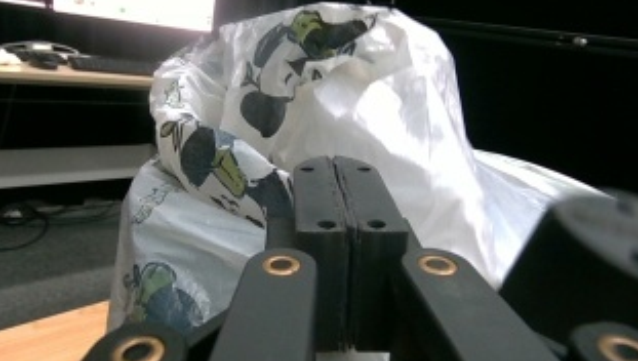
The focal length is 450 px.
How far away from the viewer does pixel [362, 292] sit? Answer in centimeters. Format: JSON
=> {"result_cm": 8.4}
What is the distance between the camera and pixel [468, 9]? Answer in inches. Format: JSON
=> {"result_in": 48.5}
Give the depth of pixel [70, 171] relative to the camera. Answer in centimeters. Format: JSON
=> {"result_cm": 165.6}
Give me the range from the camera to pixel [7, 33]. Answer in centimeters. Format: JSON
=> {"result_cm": 153.9}
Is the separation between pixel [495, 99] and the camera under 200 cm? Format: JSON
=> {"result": true}
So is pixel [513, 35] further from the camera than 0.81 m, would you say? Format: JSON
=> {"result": true}
